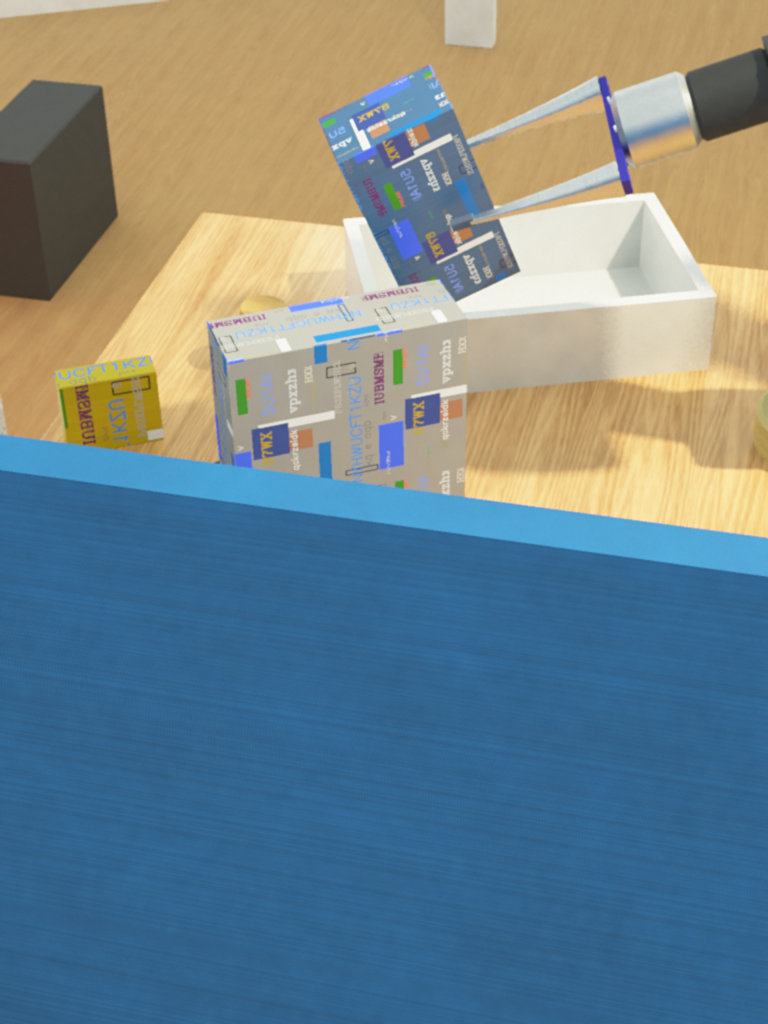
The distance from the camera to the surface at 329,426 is 1.21 m.
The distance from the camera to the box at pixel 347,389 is 1.19 m.
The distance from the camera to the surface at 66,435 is 1.43 m.
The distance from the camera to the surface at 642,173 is 3.65 m.
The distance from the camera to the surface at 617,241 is 1.66 m.
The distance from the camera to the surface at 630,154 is 1.21 m.
